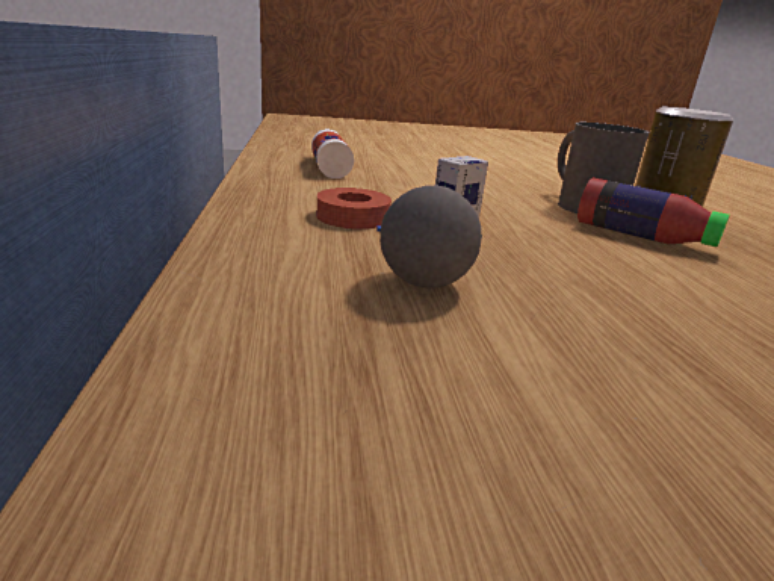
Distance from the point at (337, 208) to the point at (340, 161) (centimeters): 17.8
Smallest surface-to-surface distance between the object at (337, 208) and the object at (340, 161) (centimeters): 11.4
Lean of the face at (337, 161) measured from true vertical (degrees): 0
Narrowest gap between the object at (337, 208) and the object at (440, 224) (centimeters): 8.3
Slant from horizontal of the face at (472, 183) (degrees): 90
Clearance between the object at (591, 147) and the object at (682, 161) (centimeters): 1.8
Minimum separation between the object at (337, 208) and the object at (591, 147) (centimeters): 20.9
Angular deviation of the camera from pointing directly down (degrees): 65
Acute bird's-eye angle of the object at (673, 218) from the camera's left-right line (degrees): 37
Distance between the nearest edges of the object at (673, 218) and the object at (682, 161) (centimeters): 7.0
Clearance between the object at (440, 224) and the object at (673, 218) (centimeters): 19.6
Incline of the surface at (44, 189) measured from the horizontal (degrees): 90
